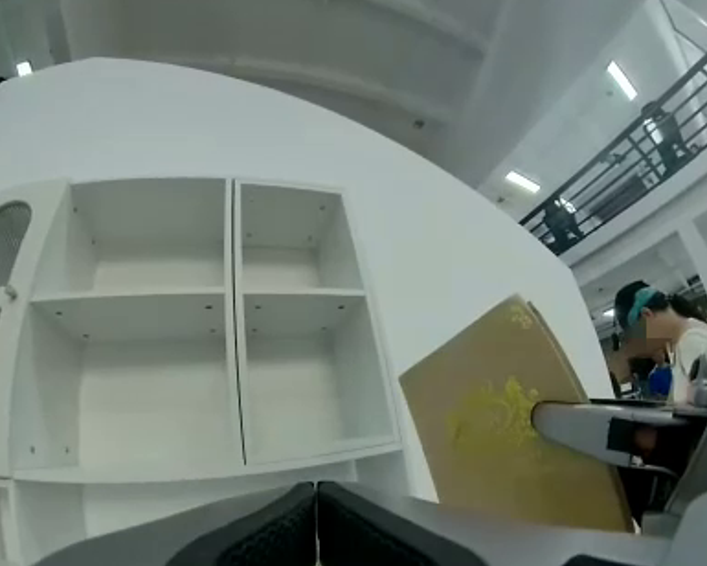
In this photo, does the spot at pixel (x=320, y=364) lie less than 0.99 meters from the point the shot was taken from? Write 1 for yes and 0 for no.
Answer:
1
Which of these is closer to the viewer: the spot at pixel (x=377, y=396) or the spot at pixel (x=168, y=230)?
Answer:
spot at pixel (x=377, y=396)
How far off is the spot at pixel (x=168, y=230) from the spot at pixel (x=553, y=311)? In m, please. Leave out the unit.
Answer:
1.926
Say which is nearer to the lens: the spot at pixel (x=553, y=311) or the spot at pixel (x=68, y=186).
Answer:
spot at pixel (x=68, y=186)
